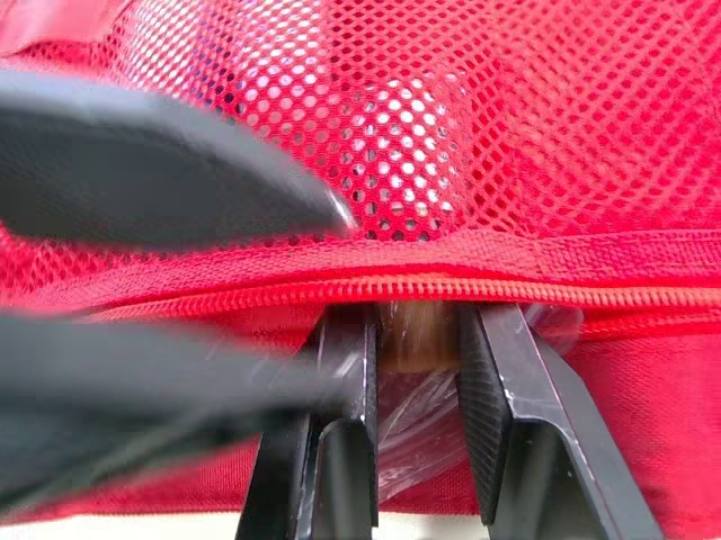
1. What is the depth value of point 563,243?
8.6 cm
2. Distance of point 506,327 relative to point 46,232?
7.3 cm
3. Camera-wise, point 622,201 or point 147,43, which is closer?
point 622,201
4. please estimate depth for point 496,100
10.6 cm
5. Does the gap between the lens and point 46,232 exceed 20 cm? True or false?
false
6. Straight-line distance, point 563,243 to point 495,120?
3.6 cm
7. How far is point 495,120 from where the picture was taken?
10.3 cm
